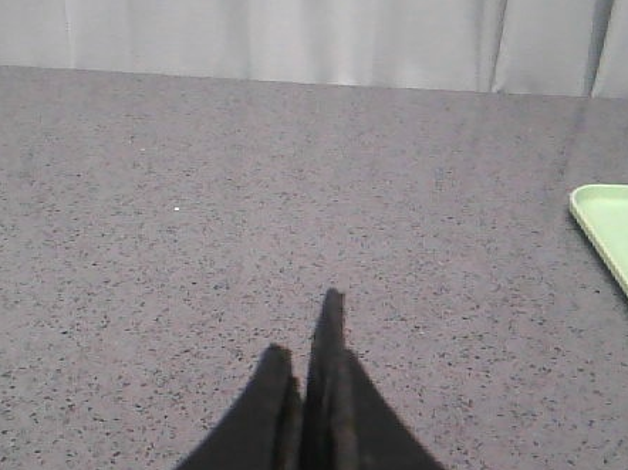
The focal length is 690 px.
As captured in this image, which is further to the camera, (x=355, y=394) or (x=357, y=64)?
(x=357, y=64)

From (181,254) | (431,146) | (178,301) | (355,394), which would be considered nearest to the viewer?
(355,394)

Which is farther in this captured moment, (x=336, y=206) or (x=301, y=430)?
(x=336, y=206)

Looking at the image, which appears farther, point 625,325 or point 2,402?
point 625,325

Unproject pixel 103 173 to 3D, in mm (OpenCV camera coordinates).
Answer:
(-165, -48, 547)

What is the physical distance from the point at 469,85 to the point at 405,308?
407mm

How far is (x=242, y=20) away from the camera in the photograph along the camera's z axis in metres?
0.718

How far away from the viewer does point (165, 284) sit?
0.429 meters

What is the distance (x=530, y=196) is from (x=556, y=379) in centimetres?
21.8

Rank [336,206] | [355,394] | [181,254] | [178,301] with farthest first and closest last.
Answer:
[336,206] → [181,254] → [178,301] → [355,394]

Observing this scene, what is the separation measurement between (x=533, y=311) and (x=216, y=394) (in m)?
0.201

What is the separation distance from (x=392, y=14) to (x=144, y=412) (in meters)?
0.516

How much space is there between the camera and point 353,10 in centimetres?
71.5

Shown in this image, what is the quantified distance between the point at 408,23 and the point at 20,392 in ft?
1.759

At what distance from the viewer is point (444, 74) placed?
0.748 metres

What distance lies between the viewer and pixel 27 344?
1.231 ft

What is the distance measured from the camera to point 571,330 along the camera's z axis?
0.413 meters

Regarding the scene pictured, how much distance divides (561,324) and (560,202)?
0.544 feet

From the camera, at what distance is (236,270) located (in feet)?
1.461

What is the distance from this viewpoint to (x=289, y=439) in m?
0.095

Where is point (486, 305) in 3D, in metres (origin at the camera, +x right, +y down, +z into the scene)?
(0.106, 0.044, 0.428)

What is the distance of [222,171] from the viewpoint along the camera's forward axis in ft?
1.851

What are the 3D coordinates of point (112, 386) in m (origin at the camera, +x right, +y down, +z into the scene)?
(-0.101, 0.076, 0.352)
